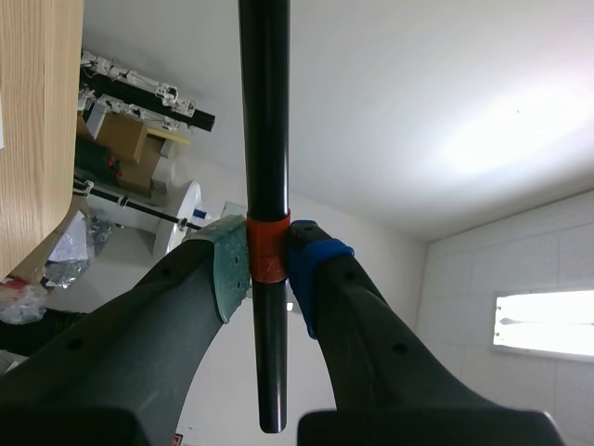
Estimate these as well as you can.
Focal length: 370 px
Depth to the surface at x=375, y=211, please. Give it in feet. Roughly is fine. Reply in plain English. About 9 feet.
Checking: how far is the surface at x=512, y=180 from my camera right now, in feet? Roughly is fine. Reply in plain English. It's about 6 feet away.
What distance separates the surface at x=536, y=303 from the camera, in feet? Roughly is fine. Reply in plain English. It's 6 feet away.
